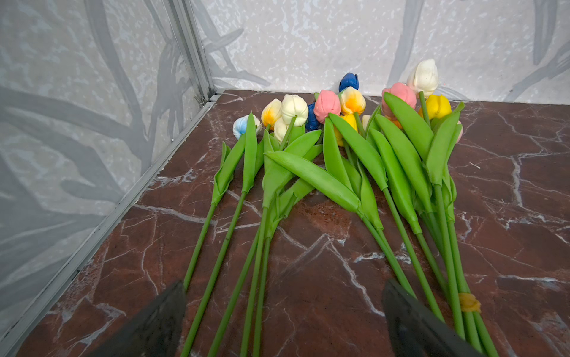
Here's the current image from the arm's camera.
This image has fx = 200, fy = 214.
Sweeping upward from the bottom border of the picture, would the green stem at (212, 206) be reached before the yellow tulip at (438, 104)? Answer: yes
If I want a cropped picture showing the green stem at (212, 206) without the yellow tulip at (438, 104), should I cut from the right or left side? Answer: right
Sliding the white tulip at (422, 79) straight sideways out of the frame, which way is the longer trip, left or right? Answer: left
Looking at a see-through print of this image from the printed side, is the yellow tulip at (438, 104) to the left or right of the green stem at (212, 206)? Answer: right
